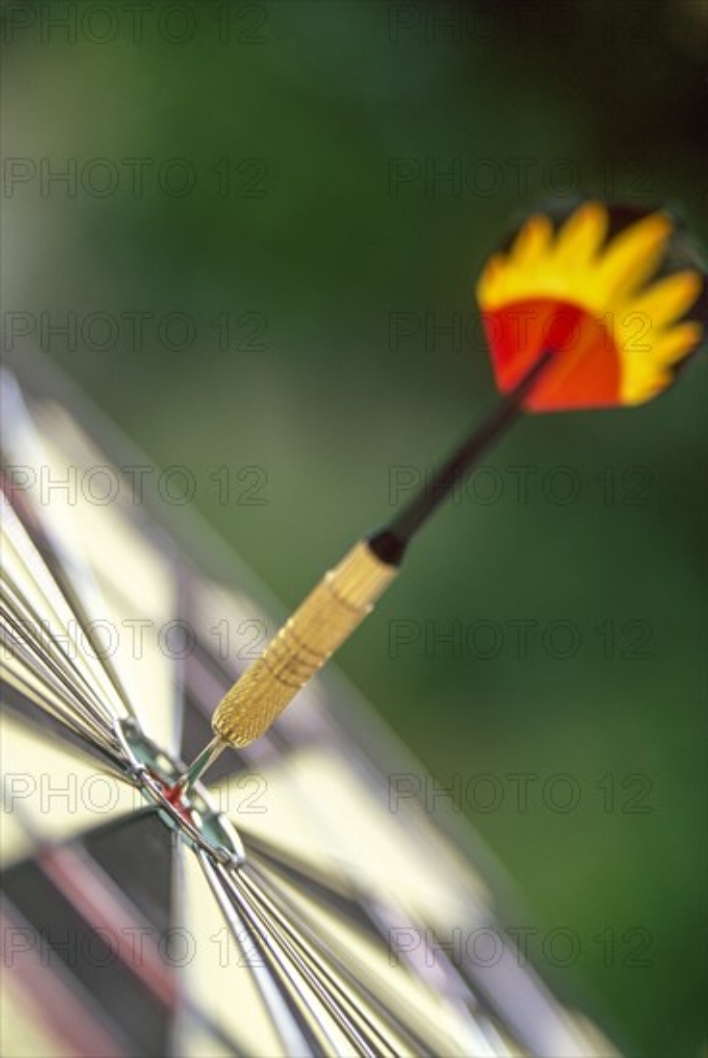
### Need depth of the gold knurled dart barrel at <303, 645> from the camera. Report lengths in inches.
It's roughly 16.2 inches from the lens.

